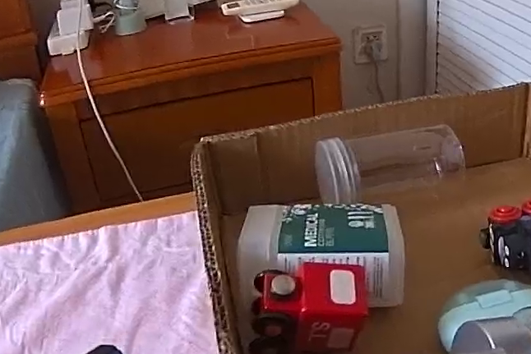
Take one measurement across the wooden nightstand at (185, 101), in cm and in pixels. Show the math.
Real size: about 46.9 cm
Edges: (52, 139), (340, 59)
Apparent size = sqrt((340 - 52)^2 + (139 - 59)^2) = 299 px
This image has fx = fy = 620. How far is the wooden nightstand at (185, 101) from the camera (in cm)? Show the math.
Depth = focal length * real size / apparent size = 620 * 46.9 / 299 = 97.3 cm
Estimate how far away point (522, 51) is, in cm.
103.7
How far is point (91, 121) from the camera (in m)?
0.875
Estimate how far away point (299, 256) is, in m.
0.297
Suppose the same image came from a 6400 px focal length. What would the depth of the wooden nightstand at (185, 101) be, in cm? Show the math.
Depth = focal length * real size / apparent size = 6400 * 46.9 / 299 = 1003.9 cm
